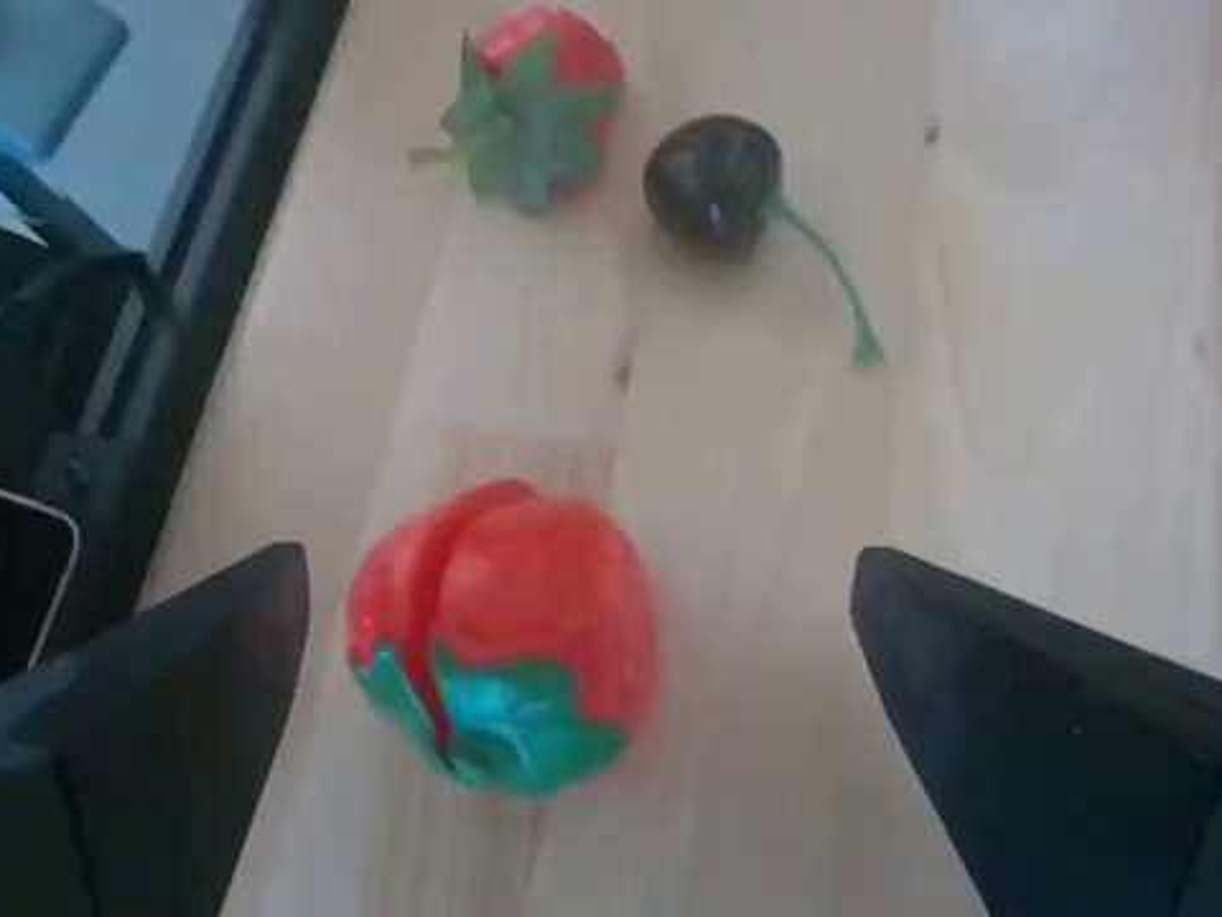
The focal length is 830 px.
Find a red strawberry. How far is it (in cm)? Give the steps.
Pixel: (530, 113)
Edges: (462, 85), (603, 128)
Span in pixels = sqrt((603 - 462)**2 + (128 - 85)**2) = 147 px
True span ~ 3.0 cm
Depth = focal length * true span / span in pixels = 830 * 3.0 / 147 = 16.9 cm
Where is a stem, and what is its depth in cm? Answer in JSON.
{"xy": [869, 352], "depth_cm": 14.3}
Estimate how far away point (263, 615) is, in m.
0.09
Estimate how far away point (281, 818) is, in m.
0.14
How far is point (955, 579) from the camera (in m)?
0.09
